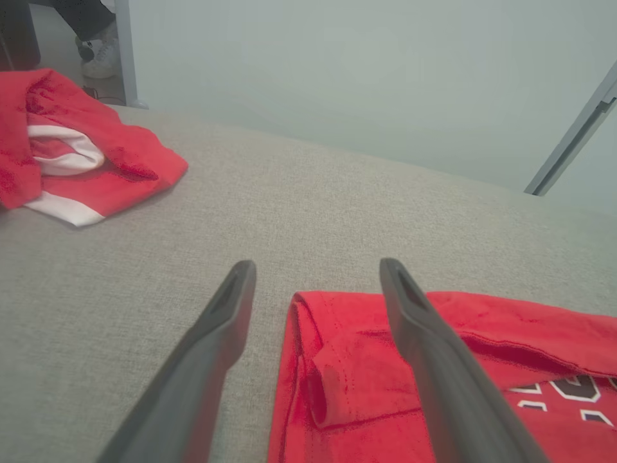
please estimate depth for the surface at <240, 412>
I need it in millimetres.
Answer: It's 157 mm away.
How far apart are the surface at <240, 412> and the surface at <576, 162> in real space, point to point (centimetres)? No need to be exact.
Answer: ~95 cm
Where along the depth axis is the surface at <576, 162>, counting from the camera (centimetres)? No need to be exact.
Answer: About 74 cm.
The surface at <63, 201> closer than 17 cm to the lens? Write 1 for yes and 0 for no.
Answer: 0
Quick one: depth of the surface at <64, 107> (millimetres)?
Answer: It's about 257 mm away.
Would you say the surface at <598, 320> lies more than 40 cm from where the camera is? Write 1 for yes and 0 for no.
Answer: 0
